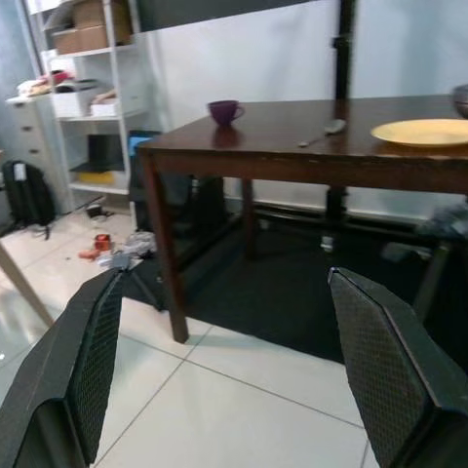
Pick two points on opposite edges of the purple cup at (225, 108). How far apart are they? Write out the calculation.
Actual size ≈ 8.1 cm
Edge pixels: (213, 118), (237, 100)
Size in pixels = √((237 − 213)² + (118 − 100)²) = 30 px
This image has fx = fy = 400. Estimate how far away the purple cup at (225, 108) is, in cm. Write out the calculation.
Distance = focal length × actual size / size in pixels = 400 × 8.1 / 30 = 108.0 cm
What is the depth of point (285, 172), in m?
0.830
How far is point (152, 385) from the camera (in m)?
1.099
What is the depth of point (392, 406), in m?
0.077
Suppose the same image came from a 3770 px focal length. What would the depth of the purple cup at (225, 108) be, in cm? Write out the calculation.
Distance = focal length × actual size / size in pixels = 3770 × 8.1 / 30 = 1017.9 cm
